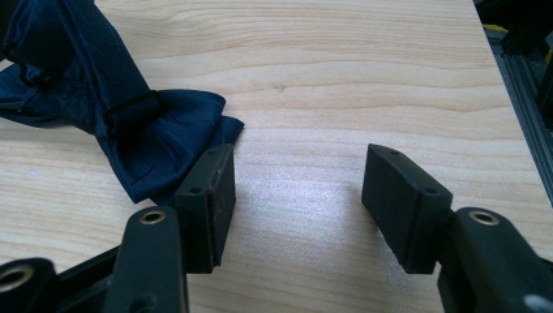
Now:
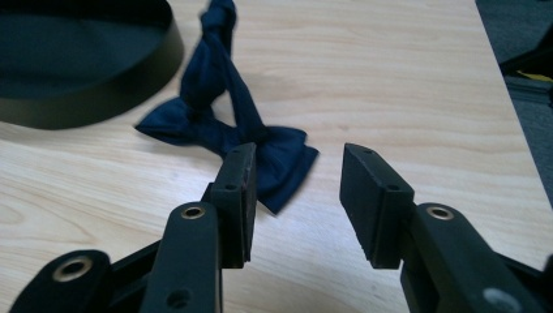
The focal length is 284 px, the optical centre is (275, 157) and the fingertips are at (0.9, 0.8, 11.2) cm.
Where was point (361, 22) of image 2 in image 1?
out of view
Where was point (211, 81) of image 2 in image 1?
[47, 28]
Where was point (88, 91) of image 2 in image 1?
out of view
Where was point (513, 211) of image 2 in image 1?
[496, 189]
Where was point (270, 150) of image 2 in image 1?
[165, 126]
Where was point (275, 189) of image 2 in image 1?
[174, 184]
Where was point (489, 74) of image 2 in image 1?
[463, 10]
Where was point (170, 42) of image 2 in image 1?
out of view
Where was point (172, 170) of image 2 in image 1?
[31, 165]
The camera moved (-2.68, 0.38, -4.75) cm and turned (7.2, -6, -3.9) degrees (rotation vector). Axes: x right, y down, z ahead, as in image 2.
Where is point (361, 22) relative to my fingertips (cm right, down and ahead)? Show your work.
In image 1: out of view, so can't triangulate
Estimated depth ~ 26.4 cm
Right of the camera = (x - centre x) * depth / focal length = (361 - 275) * 26.4 / 284 = 8.0 cm
Down from the camera = (y - centre y) * depth / focal length = (22 - 157) * 26.4 / 284 = -12.5 cm
From the fingertips = (right, down, depth) - fingertips = (8.0, -12.5, 26.4) - (0.9, 0.8, 11.2) = (7.1, -13.3, 15.2) cm
Between the fingers? no
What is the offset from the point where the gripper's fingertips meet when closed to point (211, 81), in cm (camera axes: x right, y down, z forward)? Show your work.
In image 1: (47, 28)
Lens distortion: small
With the camera's turn undone = (47, 28) rotated by (-7.2, 6, 3.9) degrees = (108, 64)
Parallax in x = 108 - 211 = -103 px
Pixels from centre = 108 - 275 = -167 px
Depth = (focal length * move right - pixels from centre * move ahead) / parallax = (284 * (-2.68) - (-167) * (-4.75)) / (-103) = (-761.12 - 793.25) / (-103) = -1554.37 / (-103) = 15.1 cm
Right of the camera = (x - centre x) * depth / focal length = (211 - 275) * 15.1 / 284 = -3.4 cm
Down from the camera = (y - centre y) * depth / focal length = (81 - 157) * 15.1 / 284 = -4.0 cm
From the fingertips = (right, down, depth) - fingertips = (-3.4, -4.0, 15.1) - (0.9, 0.8, 11.2) = (-4.3, -4.8, 3.9) cm
Between the fingers? no
